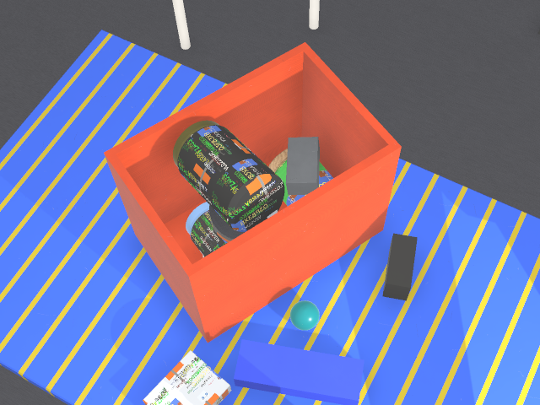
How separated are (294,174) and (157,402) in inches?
13.60

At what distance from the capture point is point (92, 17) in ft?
7.705

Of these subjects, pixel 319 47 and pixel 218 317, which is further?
pixel 319 47

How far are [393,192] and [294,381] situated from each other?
33.2cm

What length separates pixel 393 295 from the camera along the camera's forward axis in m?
1.078

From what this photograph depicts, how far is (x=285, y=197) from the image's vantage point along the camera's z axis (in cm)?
111.2

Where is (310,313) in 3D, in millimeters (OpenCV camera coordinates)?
(54, 147, 1039)

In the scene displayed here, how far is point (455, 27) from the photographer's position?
90.32 inches

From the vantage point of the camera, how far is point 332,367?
1009 millimetres

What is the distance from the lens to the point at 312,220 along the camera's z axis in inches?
37.67

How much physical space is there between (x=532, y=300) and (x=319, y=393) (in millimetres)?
329

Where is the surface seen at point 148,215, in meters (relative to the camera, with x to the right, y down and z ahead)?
(-0.141, 0.015, 0.909)

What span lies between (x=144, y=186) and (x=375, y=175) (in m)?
0.306

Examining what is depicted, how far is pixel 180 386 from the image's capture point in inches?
39.66

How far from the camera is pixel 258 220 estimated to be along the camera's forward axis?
3.107 feet

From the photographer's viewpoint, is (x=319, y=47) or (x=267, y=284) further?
(x=319, y=47)

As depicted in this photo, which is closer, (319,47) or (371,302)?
(371,302)
